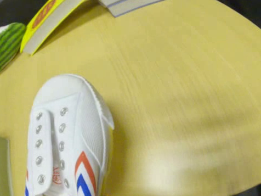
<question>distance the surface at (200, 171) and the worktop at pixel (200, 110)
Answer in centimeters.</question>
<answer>9.5 centimeters</answer>
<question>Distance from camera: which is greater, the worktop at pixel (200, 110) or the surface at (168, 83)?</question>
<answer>the surface at (168, 83)</answer>
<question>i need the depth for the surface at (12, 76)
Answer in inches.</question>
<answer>17.4 inches</answer>
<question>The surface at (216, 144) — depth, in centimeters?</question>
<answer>21.0 centimeters</answer>
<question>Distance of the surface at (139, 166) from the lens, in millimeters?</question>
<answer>223 millimeters</answer>
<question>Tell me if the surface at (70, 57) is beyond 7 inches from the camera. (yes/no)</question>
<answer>yes</answer>
